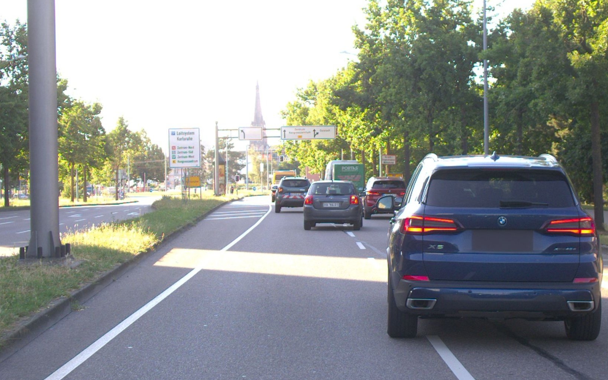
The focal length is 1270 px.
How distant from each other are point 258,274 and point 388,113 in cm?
5287

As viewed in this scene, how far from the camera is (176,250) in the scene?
27.0 meters

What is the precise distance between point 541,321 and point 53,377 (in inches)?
157

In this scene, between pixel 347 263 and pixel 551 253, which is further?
pixel 347 263

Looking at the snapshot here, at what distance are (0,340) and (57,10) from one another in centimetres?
910

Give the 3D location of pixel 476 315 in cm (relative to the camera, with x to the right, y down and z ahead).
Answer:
(142, 103, 1050)

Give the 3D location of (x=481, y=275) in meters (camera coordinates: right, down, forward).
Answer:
(1.48, 0.71, 10.60)

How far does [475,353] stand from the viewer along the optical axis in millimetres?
11356

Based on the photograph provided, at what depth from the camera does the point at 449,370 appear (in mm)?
10383

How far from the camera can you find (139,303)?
50.4 ft

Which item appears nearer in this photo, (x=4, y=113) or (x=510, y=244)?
(x=510, y=244)

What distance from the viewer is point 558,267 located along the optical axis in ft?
34.5

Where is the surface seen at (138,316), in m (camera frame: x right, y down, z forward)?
(-1.82, 1.39, 14.00)

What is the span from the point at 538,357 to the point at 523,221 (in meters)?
1.35

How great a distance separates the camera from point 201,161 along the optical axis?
64.2 meters

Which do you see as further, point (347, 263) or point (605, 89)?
point (605, 89)

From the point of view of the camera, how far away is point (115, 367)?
10303 mm

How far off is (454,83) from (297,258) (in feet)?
83.3

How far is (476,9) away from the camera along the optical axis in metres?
49.7

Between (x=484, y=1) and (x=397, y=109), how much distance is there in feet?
57.0

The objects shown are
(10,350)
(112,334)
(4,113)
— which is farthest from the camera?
(4,113)

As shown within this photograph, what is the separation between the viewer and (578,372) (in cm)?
1032

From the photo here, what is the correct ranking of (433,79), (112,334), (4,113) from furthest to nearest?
1. (4,113)
2. (433,79)
3. (112,334)
